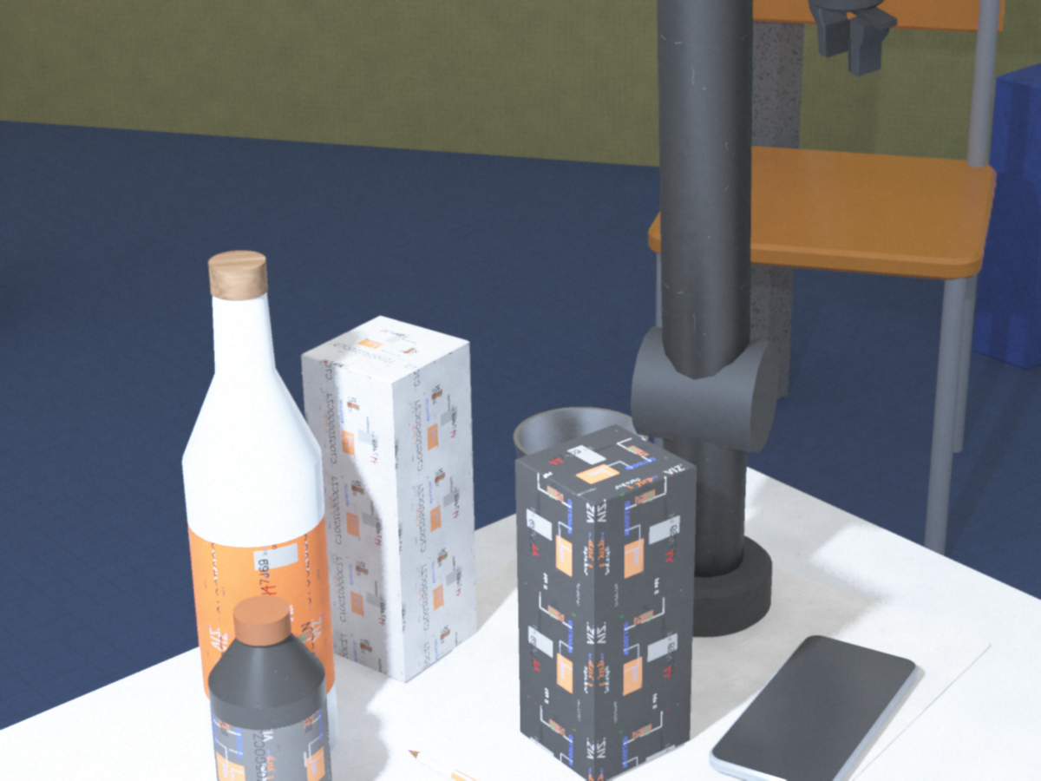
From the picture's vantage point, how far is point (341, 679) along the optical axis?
126.3 centimetres

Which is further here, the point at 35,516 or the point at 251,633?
the point at 35,516

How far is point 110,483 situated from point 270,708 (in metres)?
2.083

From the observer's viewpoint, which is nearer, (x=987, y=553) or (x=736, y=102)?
(x=736, y=102)

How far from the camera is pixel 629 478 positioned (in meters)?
1.107

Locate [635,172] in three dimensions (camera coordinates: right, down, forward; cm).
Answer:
(24.7, -46.8, 439.2)

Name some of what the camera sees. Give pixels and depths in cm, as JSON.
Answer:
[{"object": "phone", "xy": [815, 713], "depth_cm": 120.5}, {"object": "box", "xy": [396, 492], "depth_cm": 120.1}]

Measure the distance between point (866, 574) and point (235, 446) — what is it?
48.4 centimetres

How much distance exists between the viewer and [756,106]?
3132 millimetres

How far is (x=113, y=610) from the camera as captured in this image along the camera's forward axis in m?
2.752

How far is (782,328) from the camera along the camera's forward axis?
3.274 meters

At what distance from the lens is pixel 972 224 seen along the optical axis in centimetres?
274.0

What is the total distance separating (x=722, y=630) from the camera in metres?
1.294

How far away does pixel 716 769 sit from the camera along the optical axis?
1165 millimetres

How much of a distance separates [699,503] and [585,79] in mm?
3196

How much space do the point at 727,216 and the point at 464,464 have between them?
222 millimetres

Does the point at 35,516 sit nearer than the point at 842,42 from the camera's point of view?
No

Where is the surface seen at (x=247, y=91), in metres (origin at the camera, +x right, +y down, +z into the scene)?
(-0.614, -0.672, 4.606)
